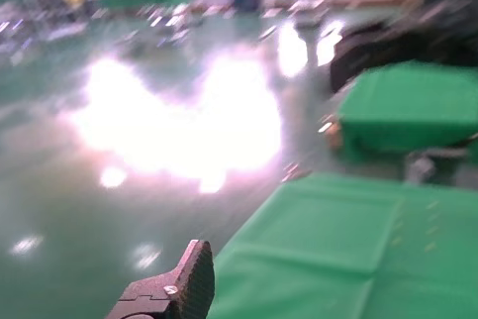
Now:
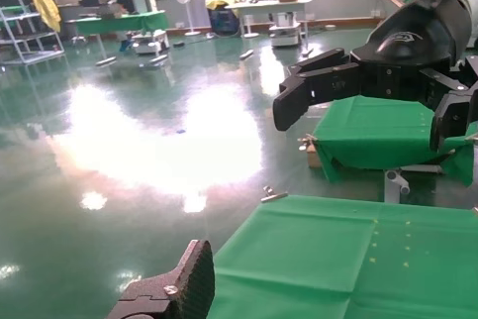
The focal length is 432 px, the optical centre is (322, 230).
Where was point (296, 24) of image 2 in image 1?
[318, 2]
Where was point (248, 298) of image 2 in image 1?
[270, 275]
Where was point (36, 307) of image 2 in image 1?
[58, 279]
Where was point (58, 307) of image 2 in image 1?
[80, 280]
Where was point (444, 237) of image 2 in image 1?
[469, 220]
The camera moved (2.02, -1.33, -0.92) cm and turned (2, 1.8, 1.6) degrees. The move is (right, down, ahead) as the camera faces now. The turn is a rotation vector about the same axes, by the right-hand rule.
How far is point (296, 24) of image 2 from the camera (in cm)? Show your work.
Match in image 1: (318, 2)
Lens distortion: small
Corrected for the turn = (318, 2) rotated by (-2, -1.8, -1.6) degrees = (299, 21)
Disparity in x = 299 - 296 = 3 px, too small to triangulate
Estimated depth ≈ 450.0 cm
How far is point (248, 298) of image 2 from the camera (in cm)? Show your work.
Match in image 1: (270, 275)
Lens distortion: small
Corrected for the turn = (270, 275) rotated by (-2, -1.8, -1.6) degrees = (257, 292)
Disparity in x = 257 - 248 = 9 px, too small to triangulate
Estimated depth ≈ 82.7 cm
